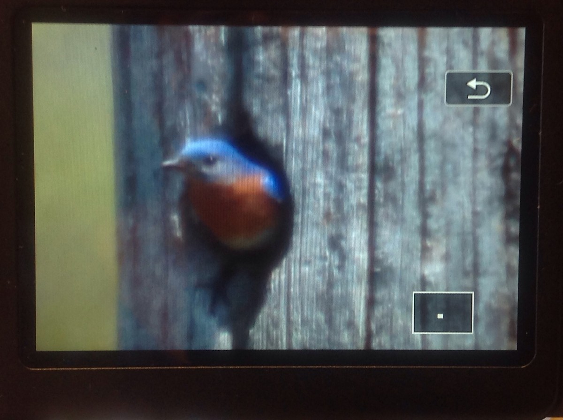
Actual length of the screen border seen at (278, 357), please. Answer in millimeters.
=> About 67 mm
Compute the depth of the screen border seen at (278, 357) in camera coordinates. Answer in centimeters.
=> About 10.8 cm
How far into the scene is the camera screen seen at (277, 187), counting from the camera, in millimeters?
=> About 106 mm
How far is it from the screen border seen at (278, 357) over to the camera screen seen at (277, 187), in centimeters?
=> About 2.2 cm
